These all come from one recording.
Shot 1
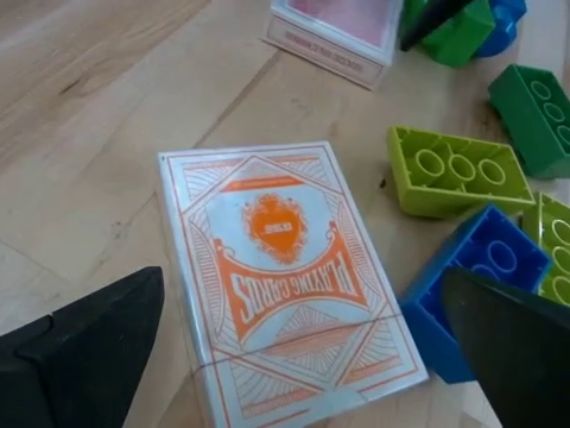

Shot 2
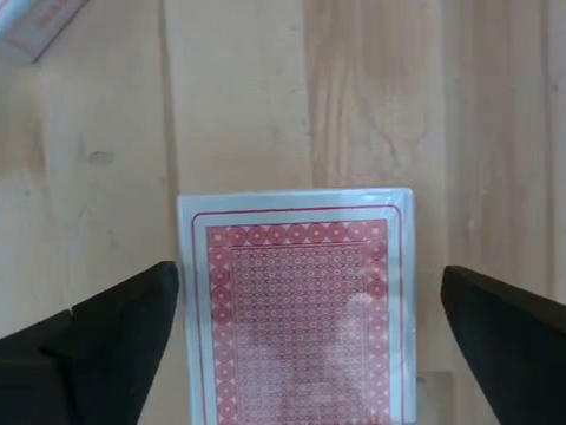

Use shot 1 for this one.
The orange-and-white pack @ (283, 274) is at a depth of 11.9 centimetres.
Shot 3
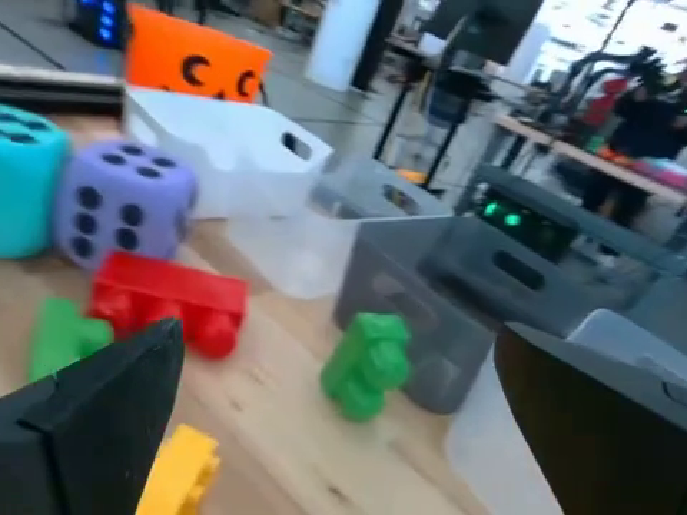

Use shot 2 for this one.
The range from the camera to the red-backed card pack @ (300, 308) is 12.0 centimetres.
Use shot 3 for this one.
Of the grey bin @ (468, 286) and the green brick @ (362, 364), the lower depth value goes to the green brick.
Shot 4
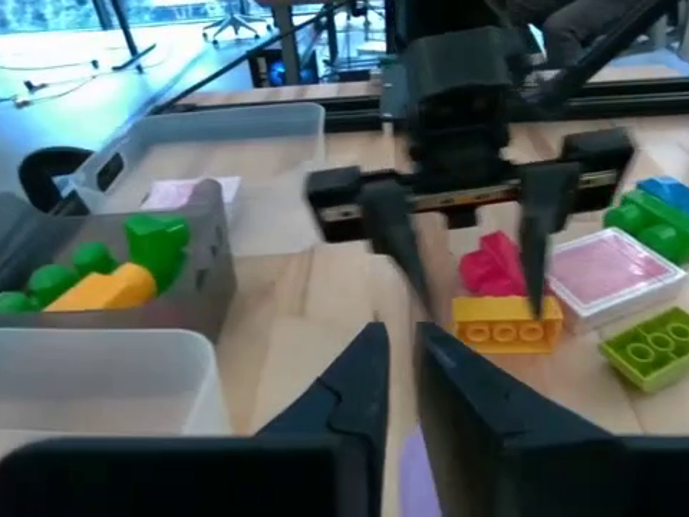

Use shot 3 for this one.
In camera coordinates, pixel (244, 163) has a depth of 42.7 centimetres.
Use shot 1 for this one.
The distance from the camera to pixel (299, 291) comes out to 11.8 centimetres.
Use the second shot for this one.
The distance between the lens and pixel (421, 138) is 12.5 centimetres.
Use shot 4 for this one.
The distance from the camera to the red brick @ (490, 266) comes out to 31.8 centimetres.
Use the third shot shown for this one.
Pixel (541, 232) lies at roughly 277.9 centimetres from the camera.
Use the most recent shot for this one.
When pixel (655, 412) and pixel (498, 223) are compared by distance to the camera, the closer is pixel (655, 412).
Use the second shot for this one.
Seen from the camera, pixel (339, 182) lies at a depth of 12.6 centimetres.
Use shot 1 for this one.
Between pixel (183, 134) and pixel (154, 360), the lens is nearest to pixel (154, 360).
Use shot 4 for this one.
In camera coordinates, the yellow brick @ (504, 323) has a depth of 28.0 centimetres.
